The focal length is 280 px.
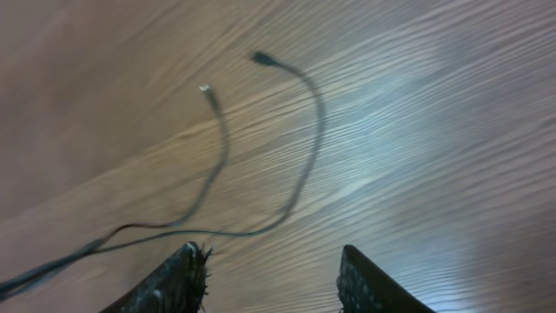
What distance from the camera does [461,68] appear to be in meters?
0.314

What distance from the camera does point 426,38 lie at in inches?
12.89

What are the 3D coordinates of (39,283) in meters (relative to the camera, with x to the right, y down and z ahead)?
(-0.503, 0.274, 0.596)

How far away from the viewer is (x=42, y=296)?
1.943 feet

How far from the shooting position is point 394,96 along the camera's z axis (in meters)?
0.340

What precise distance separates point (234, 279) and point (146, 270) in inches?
6.91

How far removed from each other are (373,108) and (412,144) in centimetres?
6.3

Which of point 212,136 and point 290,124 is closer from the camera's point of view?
point 290,124

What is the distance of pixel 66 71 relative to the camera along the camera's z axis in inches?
22.70

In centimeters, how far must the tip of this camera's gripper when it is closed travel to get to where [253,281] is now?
34.6

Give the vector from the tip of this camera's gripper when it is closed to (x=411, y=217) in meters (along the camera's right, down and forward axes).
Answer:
(0.160, 0.039, 0.235)

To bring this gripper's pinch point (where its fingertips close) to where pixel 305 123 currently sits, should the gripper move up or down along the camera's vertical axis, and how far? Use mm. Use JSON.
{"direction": "up", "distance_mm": 77}

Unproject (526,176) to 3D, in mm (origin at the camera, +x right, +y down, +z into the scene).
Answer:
(261, 23, 290)

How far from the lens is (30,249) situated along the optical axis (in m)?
0.610

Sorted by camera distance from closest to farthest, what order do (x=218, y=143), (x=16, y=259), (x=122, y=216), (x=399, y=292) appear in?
(x=399, y=292)
(x=218, y=143)
(x=122, y=216)
(x=16, y=259)

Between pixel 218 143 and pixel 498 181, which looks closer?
pixel 498 181

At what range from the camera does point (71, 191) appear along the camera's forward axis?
56.1cm

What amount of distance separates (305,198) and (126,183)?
13.09 inches

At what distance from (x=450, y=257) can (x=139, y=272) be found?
1.562ft

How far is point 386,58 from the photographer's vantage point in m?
0.344

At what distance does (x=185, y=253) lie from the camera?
0.083 m

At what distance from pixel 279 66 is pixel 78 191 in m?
0.468

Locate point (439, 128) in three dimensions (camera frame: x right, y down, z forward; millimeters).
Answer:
(187, -31, 321)

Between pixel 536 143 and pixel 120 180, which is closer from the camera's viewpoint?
pixel 536 143

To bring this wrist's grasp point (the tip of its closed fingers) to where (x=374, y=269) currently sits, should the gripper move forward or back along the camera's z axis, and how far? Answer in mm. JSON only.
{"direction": "back", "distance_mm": 21}

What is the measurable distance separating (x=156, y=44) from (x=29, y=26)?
38.8 centimetres

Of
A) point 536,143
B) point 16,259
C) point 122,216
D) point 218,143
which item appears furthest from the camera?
point 16,259
